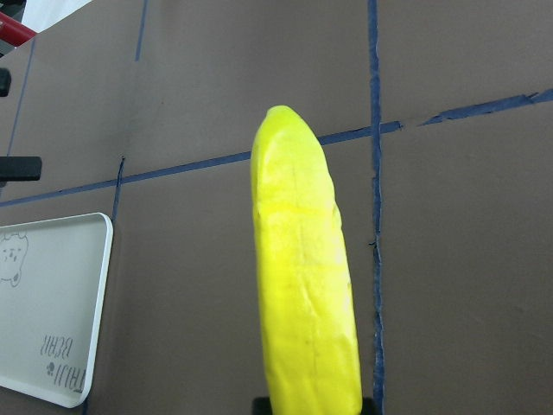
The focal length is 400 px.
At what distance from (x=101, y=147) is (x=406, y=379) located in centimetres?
56.6

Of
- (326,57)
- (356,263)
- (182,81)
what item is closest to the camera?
(356,263)

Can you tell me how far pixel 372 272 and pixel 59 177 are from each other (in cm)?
59.8

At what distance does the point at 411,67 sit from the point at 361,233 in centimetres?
16.8

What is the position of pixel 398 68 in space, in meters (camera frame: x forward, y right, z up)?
(0.393, 0.119, 0.135)

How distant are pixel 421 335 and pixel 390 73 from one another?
0.811 feet

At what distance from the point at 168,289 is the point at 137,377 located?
113 mm

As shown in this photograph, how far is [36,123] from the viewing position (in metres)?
0.810

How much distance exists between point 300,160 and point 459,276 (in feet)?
0.776

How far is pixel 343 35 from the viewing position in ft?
1.442

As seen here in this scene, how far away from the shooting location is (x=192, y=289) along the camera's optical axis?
0.475 metres

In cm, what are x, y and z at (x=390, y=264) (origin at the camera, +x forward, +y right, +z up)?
(35.3, 10.0, -5.2)

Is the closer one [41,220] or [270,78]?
[270,78]

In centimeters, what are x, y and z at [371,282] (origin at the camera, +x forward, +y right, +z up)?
(35.9, 8.4, -6.8)

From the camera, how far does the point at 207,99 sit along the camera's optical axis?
53.8cm

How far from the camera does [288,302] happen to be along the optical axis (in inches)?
5.02

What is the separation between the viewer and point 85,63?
75.2cm

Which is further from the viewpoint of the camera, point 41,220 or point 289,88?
point 41,220

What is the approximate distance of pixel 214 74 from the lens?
542mm

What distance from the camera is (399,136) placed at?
377 mm

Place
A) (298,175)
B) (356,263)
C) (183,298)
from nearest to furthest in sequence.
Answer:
(298,175)
(356,263)
(183,298)

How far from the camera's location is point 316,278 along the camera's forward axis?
0.426ft

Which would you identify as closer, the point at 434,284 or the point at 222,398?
the point at 434,284
